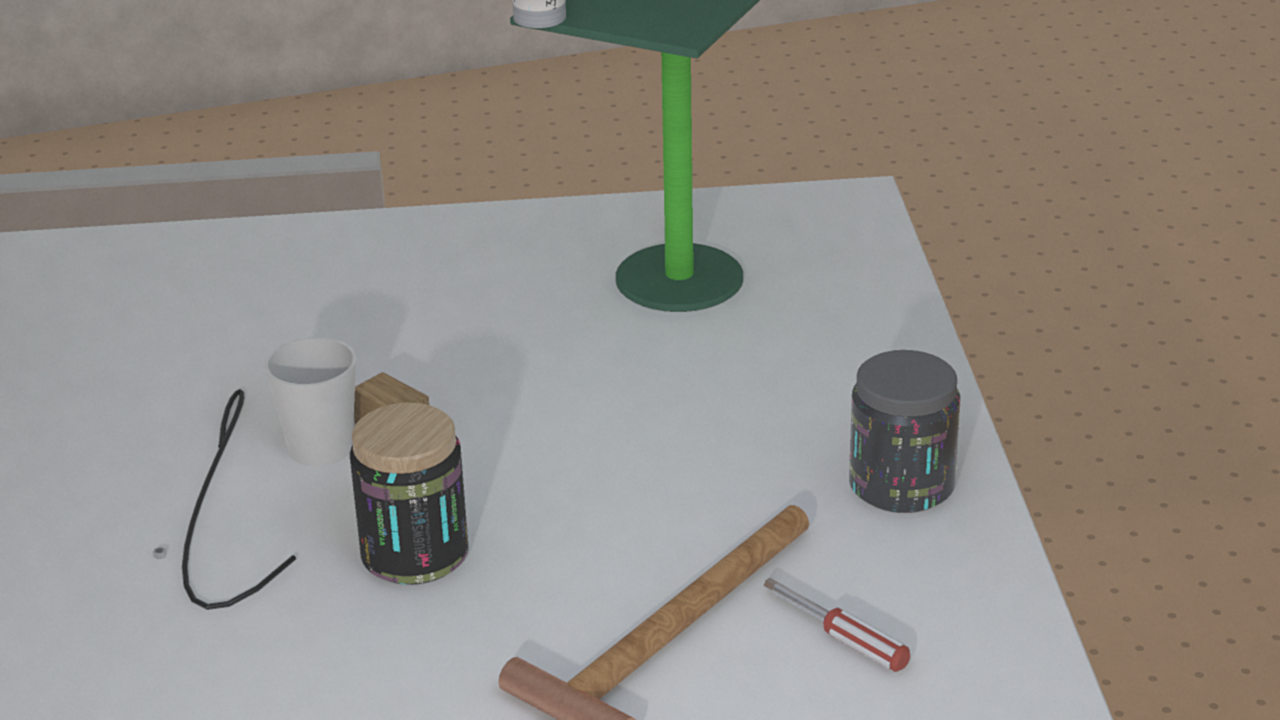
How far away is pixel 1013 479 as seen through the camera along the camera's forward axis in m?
1.878

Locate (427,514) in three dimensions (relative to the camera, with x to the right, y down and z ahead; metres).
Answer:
(-0.163, 0.119, 1.737)

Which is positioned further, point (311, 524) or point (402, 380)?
point (402, 380)

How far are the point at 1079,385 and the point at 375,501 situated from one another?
1730 millimetres

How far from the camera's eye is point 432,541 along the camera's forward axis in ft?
5.747

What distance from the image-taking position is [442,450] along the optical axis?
5.654 ft

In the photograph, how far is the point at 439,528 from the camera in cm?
174.9

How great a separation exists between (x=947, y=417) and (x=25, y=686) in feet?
2.423

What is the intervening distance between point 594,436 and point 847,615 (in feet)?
1.117

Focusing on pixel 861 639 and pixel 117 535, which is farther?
pixel 117 535

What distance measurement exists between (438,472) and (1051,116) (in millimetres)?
2475

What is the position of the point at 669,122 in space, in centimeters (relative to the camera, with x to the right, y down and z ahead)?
(2.7, -21.7, 206.6)

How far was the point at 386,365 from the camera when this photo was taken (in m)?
2.050

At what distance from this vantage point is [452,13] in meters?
4.133

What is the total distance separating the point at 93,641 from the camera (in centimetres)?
172.5

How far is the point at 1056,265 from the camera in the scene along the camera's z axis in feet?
11.609

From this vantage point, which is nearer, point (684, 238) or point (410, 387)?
point (410, 387)
